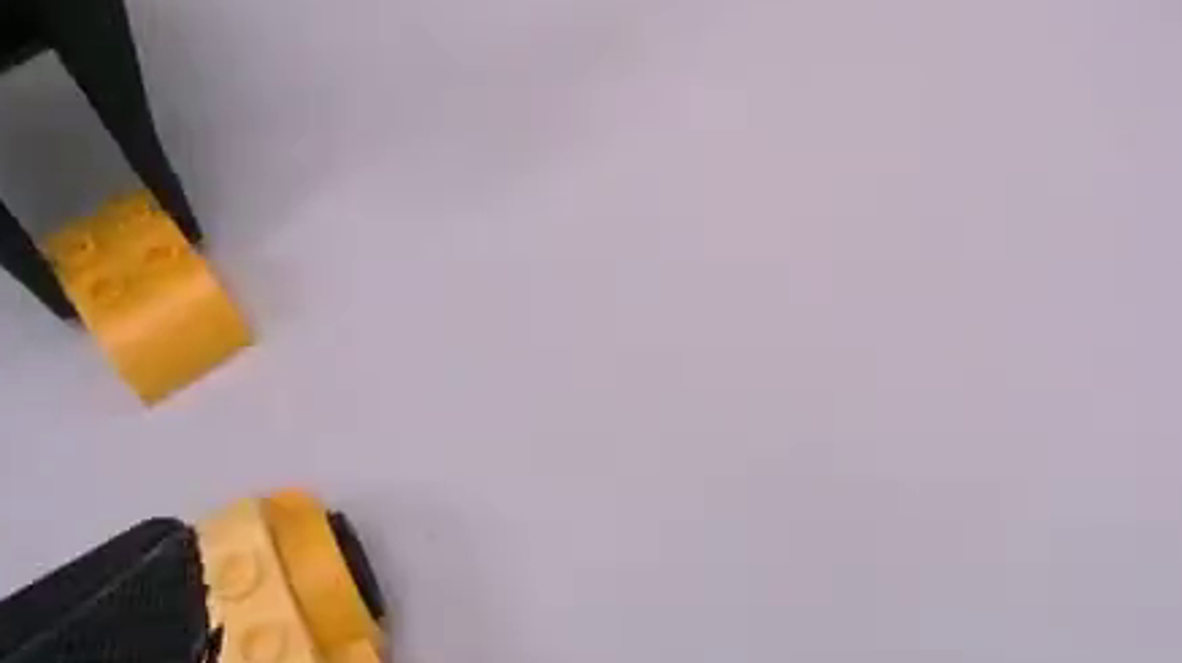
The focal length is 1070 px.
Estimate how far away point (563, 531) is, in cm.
27.0
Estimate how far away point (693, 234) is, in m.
0.326
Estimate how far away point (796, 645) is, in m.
0.258
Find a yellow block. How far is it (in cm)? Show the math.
Location: (147, 293)
Opposite edges: (92, 218), (202, 375)
Apparent size = √((202 - 92)² + (375 - 218)²) = 192 px
True size ≈ 5.3 cm
Distance = focal length · true size / apparent size = 1070 · 5.3 / 192 = 29.5 cm
